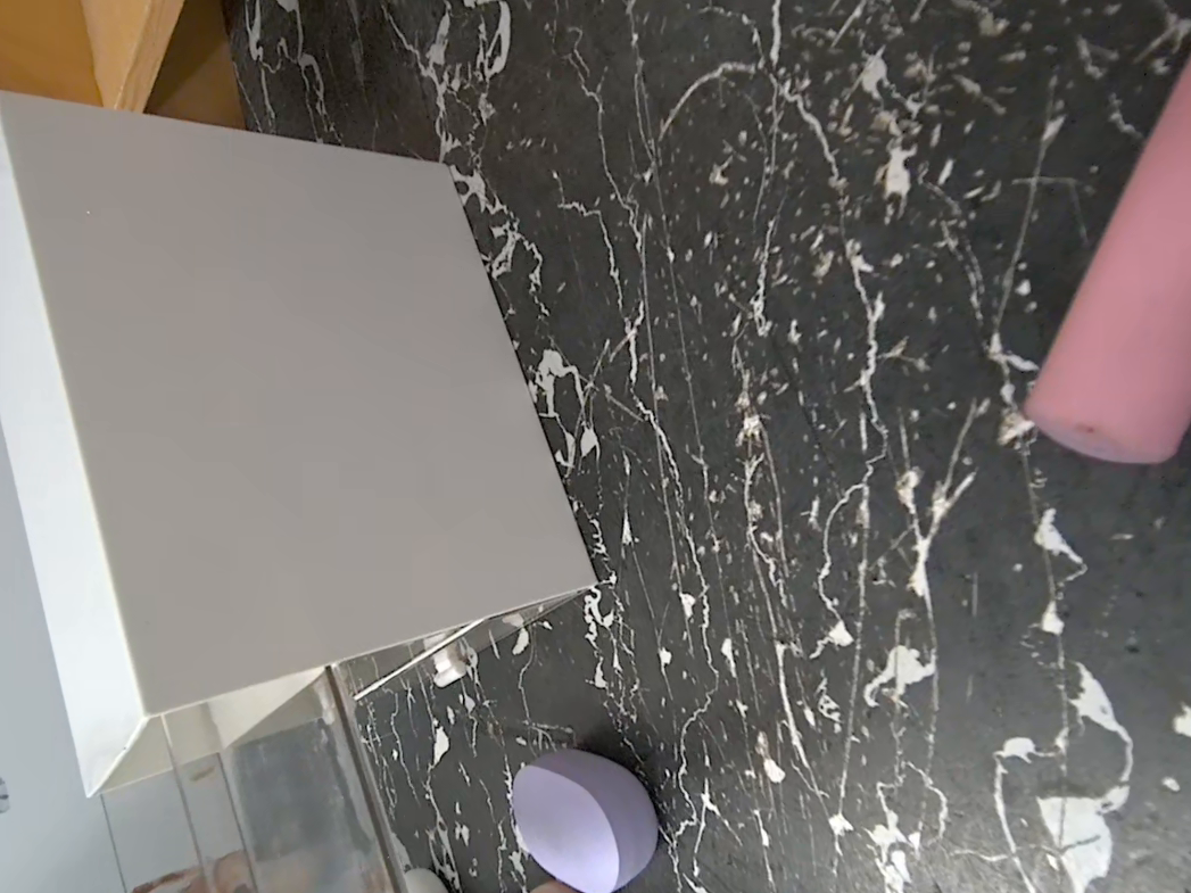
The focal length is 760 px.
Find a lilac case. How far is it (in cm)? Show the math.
Location: (580, 807)
Edge pixels: (528, 764), (641, 871)
Size in pixels = √((641 − 528)² + (871 − 764)²) = 156 px
Actual size ≈ 5.4 cm
Distance from the camera = focal length × actual size ÷ size in pixels = 760 × 5.4 ÷ 156 = 26.3 cm
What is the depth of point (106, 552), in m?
0.191
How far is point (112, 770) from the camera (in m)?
0.244
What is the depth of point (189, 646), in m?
0.196
